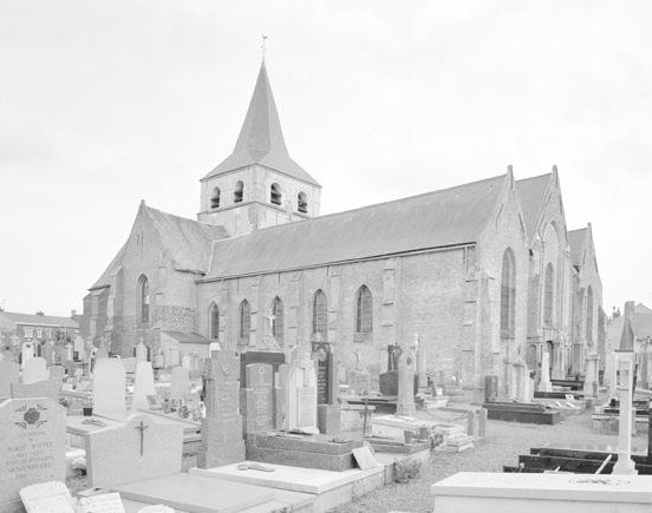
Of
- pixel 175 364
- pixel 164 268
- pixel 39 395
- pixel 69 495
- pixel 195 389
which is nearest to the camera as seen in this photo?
pixel 69 495

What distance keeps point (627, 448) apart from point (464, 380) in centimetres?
1465

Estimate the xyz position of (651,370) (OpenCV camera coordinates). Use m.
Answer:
(13.14, 4.63, 24.89)

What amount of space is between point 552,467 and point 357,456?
2.65m

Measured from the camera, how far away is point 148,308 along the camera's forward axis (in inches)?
1351

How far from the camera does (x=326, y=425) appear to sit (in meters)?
11.1

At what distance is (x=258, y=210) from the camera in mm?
39165

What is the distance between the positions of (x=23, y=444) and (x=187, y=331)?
28179 mm

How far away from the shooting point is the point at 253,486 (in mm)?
7266

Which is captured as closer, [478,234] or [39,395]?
[39,395]

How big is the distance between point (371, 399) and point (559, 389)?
945 centimetres

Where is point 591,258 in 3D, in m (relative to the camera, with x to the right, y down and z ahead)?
(15.52, 0.14, 36.15)

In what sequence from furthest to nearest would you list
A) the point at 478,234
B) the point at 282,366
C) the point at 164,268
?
the point at 164,268 → the point at 478,234 → the point at 282,366

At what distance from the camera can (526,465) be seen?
27.8 ft

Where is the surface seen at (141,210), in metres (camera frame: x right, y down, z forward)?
(-10.44, -2.60, 35.44)

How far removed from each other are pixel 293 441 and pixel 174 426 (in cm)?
206

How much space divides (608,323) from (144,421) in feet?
203

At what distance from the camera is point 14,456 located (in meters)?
5.99

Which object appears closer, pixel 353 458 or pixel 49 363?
pixel 353 458

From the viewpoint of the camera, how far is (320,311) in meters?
28.8

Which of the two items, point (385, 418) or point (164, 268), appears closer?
point (385, 418)

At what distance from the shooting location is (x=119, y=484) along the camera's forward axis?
22.3 ft

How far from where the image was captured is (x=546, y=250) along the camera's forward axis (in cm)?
3081
